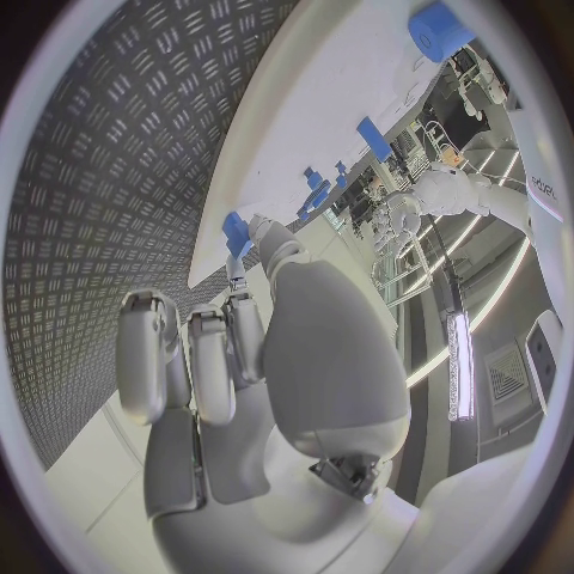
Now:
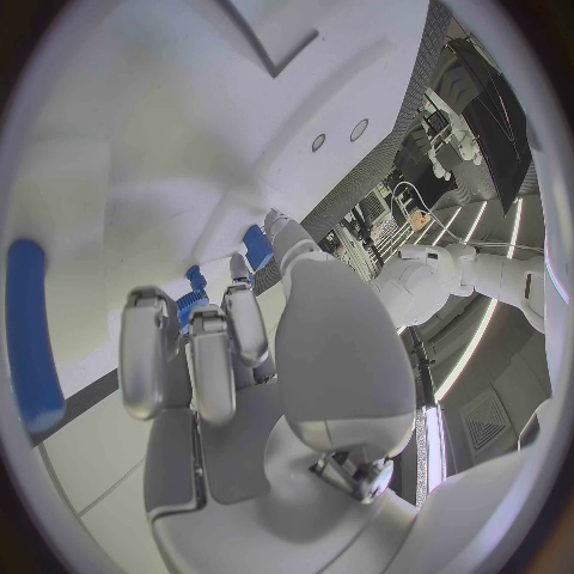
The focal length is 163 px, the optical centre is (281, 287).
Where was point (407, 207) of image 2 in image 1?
[439, 143]
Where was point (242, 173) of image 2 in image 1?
[374, 120]
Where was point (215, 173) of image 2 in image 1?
[370, 119]
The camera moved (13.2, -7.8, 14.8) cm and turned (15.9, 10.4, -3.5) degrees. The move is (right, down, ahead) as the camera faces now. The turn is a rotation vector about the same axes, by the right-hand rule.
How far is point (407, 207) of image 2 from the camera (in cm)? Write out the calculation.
Same point in image 1: (439, 143)
Lens distortion: too large to triangulate
Depth ≈ 276.8 cm
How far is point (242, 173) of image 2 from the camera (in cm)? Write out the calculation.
Same point in image 1: (374, 120)
Lens distortion: too large to triangulate
Depth ≈ 8.5 cm
